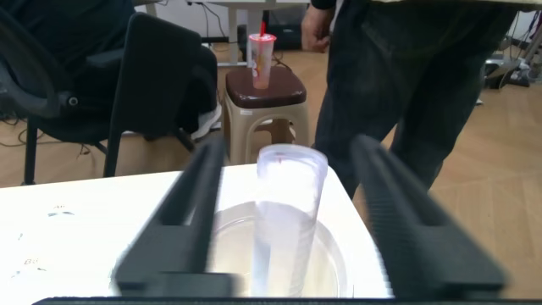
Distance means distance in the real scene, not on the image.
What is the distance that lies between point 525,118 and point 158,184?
254.3 cm

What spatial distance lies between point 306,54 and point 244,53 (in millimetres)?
641

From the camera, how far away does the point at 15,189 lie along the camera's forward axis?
0.267 meters

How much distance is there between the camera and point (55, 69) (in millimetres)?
660

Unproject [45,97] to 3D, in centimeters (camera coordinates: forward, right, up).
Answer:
(74.8, -61.5, 16.1)

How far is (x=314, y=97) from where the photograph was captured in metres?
2.053

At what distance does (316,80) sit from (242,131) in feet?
4.917

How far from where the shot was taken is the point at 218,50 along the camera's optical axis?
271.6 cm

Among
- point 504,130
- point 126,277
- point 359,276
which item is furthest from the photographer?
point 504,130

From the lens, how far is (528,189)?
4.474 feet

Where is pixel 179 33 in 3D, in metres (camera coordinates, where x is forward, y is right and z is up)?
(0.792, -0.260, 0.353)

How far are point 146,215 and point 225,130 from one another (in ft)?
3.548

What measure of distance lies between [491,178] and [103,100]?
175.8 centimetres

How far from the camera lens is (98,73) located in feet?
2.296

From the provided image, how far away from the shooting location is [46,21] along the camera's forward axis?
675 millimetres

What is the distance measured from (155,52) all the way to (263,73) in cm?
36.8

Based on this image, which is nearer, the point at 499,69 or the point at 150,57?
the point at 150,57

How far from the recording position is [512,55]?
91.34 inches

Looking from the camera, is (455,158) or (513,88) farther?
(513,88)

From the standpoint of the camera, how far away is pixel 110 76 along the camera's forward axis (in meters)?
0.723

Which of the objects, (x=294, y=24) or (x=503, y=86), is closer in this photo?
(x=503, y=86)

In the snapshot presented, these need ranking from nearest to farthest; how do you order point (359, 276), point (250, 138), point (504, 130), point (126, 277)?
point (126, 277) < point (359, 276) < point (250, 138) < point (504, 130)

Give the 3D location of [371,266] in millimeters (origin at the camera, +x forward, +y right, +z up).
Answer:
(218, 81, -88)
